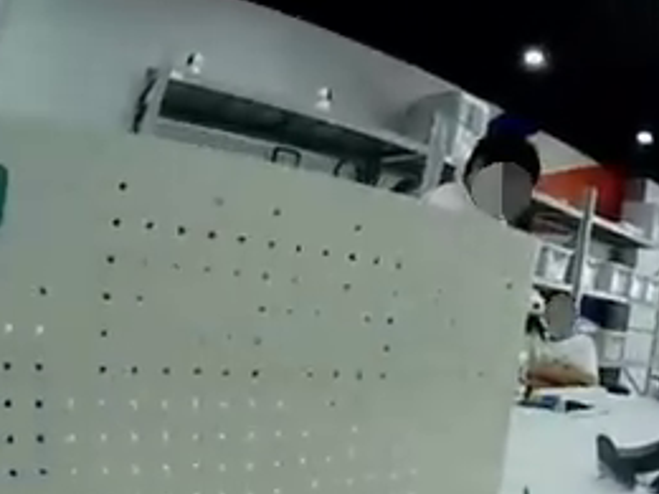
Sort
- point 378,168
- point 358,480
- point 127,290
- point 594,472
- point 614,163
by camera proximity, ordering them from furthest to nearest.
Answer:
point 614,163, point 378,168, point 594,472, point 358,480, point 127,290

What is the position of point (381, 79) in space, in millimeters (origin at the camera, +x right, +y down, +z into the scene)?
(285, -1119, 3484)

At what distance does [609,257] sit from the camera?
15.071ft

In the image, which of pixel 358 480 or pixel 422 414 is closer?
pixel 358 480

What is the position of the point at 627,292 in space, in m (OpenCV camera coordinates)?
(2.504, 0.336, 4.031)

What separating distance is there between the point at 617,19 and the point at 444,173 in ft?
5.189

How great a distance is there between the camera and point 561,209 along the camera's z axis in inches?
142.81

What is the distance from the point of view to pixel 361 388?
1.580ft

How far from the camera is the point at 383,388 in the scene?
1.621 ft

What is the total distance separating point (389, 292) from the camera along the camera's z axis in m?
0.495

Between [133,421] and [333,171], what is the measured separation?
2987 millimetres

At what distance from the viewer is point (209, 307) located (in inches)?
16.30

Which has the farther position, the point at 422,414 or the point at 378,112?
the point at 378,112

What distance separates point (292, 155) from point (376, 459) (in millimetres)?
2772

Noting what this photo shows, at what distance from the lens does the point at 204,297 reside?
41.1 cm

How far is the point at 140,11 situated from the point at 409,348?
2.851 m

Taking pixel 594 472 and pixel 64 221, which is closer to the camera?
pixel 64 221

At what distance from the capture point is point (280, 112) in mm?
2595

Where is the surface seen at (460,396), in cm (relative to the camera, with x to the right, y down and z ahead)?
(13.7, 15.9, 54.1)

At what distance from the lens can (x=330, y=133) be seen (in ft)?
9.363

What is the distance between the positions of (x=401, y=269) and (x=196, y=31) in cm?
280.1

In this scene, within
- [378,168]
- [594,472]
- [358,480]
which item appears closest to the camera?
[358,480]

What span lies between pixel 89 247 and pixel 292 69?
2.987m
